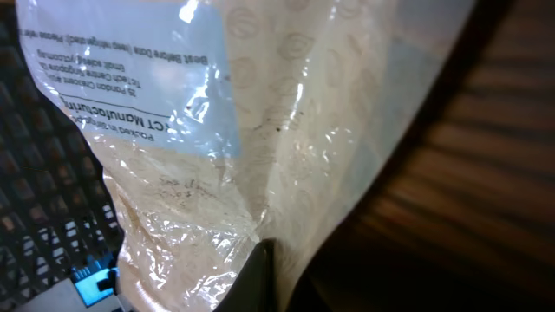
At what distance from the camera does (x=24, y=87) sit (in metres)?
0.316

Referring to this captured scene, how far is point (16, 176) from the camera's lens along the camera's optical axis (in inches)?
13.17

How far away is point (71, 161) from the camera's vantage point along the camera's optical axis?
370 mm

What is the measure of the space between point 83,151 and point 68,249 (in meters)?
0.144

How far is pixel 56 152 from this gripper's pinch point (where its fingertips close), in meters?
0.384

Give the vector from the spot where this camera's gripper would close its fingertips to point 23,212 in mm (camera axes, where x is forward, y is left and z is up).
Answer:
(254, 315, -38)

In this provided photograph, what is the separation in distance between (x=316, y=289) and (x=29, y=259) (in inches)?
18.16

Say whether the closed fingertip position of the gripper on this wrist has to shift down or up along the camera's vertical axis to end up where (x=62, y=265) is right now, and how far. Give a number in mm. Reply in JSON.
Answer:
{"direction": "down", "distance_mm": 122}

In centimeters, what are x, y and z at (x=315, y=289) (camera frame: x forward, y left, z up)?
(6.3, -0.9, -3.0)

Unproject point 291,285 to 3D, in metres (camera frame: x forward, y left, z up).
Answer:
(0.066, -0.004, -0.031)

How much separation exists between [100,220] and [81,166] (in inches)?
3.47

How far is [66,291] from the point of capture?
2.918 m

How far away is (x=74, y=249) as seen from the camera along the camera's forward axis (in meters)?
0.399

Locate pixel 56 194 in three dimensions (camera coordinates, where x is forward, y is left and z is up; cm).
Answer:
(36.8, 28.9, -5.3)

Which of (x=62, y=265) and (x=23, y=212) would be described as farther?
(x=62, y=265)

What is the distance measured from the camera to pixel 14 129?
1.054 ft

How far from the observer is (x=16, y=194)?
0.339 metres

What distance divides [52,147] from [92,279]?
312.7 cm

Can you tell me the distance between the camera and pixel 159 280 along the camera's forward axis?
0.466ft

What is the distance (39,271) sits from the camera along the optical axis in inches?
14.80

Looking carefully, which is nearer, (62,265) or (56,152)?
(56,152)

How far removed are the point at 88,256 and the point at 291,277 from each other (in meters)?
0.462

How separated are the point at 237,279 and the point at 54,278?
46.3 cm
